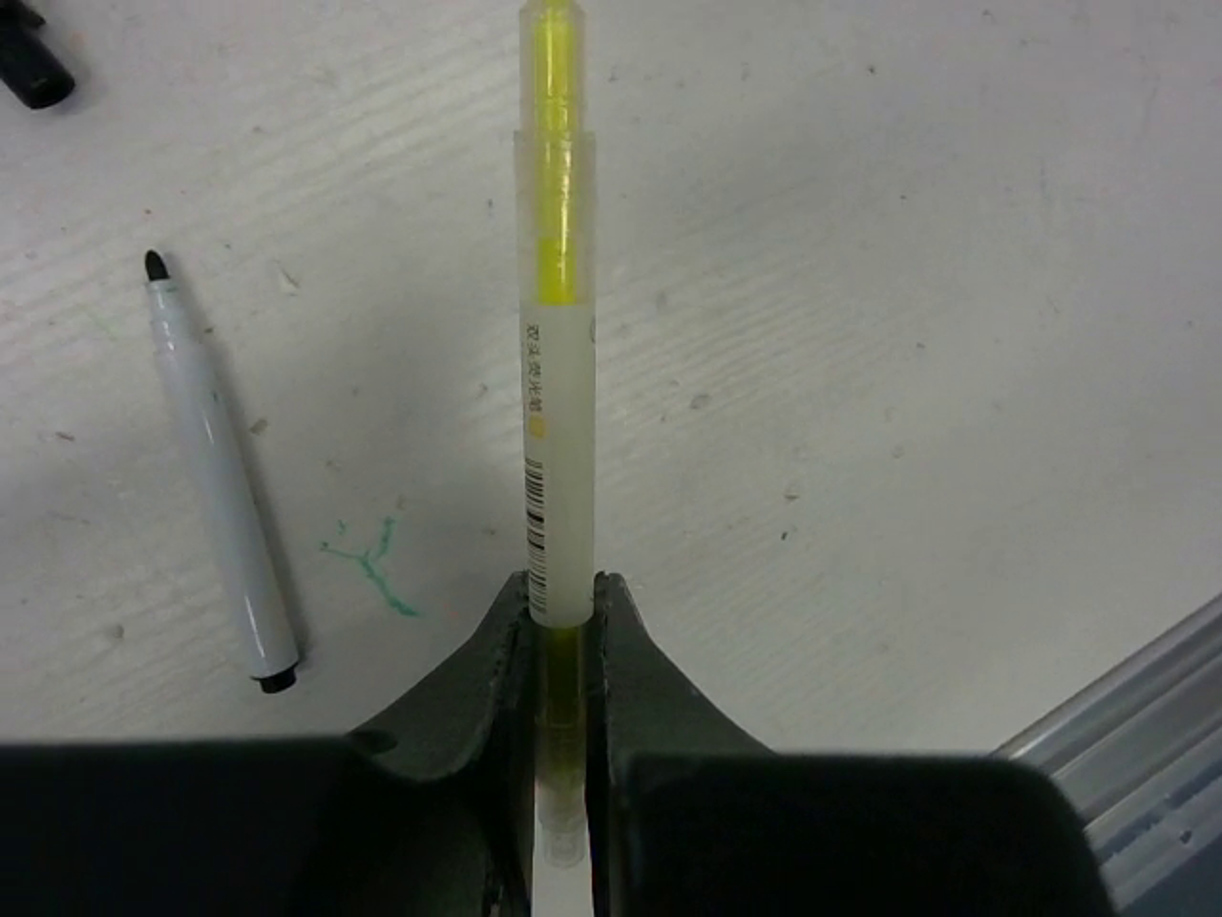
true length of the white pen located at (188, 377): 89 mm
the white pen located at (188, 377) z distance from camera: 138 mm
